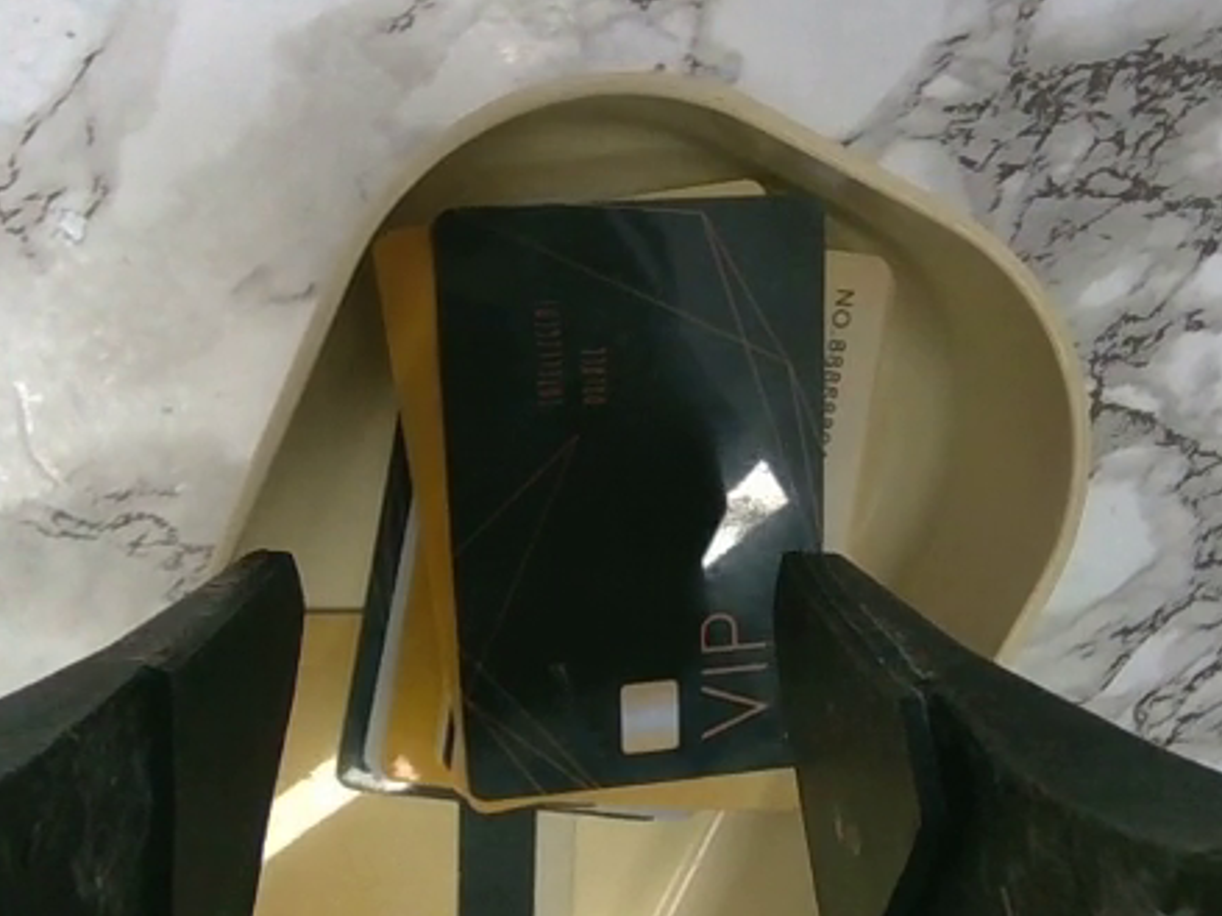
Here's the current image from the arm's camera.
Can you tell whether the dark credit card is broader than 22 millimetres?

Yep.

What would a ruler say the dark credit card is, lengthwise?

84 millimetres.

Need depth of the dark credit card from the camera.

164 millimetres.

